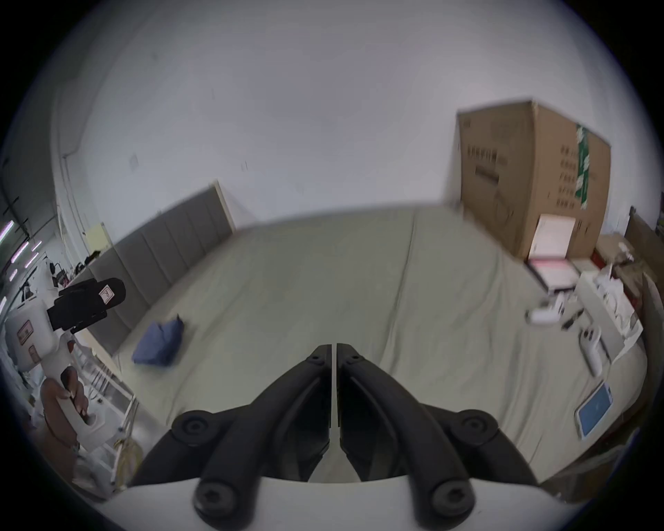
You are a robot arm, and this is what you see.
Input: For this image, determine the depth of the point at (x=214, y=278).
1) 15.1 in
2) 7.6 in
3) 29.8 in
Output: 3) 29.8 in
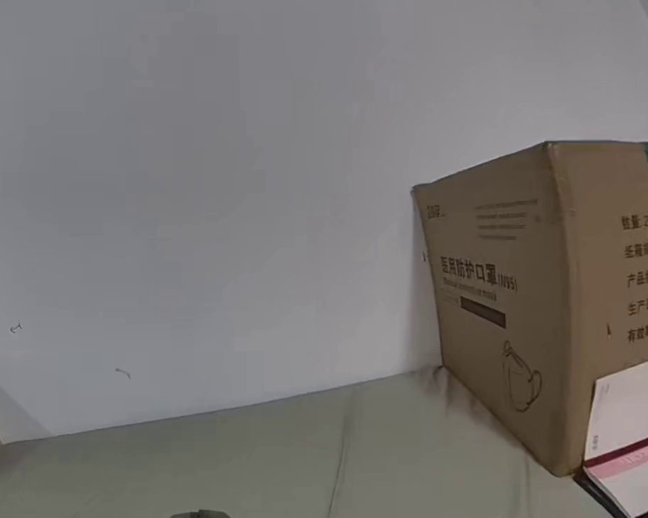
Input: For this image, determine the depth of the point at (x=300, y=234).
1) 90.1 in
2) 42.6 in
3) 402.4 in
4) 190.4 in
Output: 2) 42.6 in
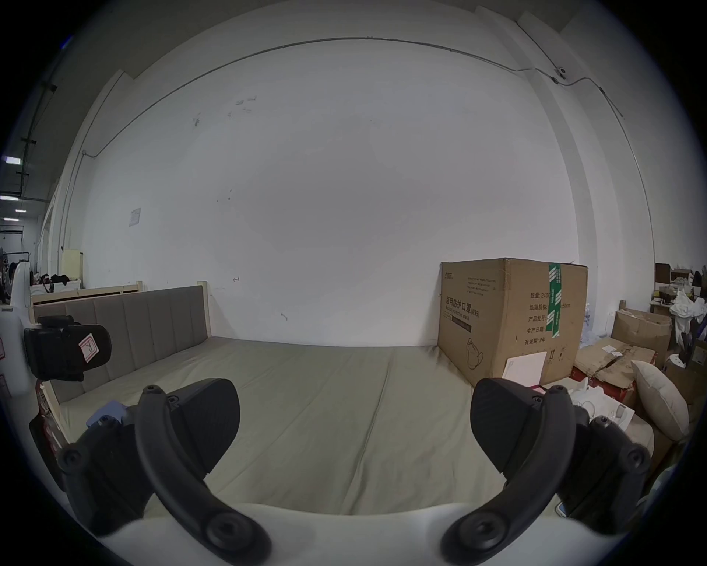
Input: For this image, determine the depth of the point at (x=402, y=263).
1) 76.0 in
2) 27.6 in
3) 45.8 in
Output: 3) 45.8 in
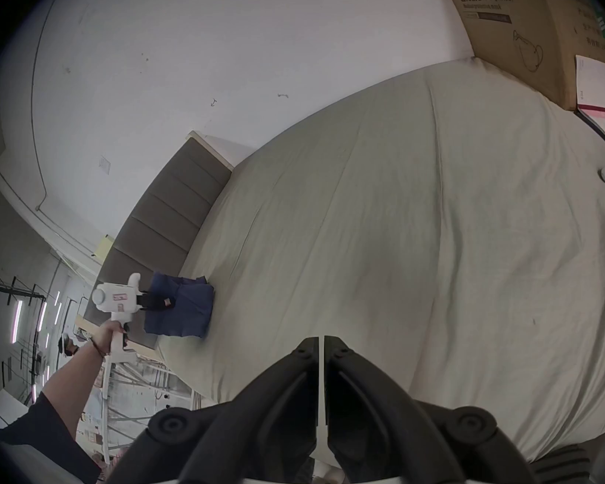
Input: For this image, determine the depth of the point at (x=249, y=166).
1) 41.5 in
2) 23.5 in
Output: 1) 41.5 in
